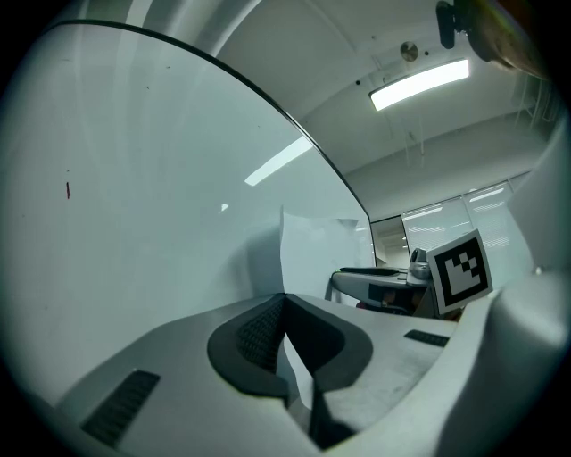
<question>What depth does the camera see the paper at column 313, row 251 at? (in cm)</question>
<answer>Around 17.0 cm.</answer>
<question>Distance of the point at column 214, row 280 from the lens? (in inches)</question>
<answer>It's roughly 3.2 in from the lens.</answer>
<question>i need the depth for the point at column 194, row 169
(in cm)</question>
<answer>It's roughly 8.6 cm from the lens.</answer>
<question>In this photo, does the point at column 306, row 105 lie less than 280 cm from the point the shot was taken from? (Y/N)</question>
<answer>Y</answer>
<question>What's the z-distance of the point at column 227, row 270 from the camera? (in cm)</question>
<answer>About 9.1 cm.</answer>
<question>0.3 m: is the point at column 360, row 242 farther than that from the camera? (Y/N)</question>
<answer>Y</answer>
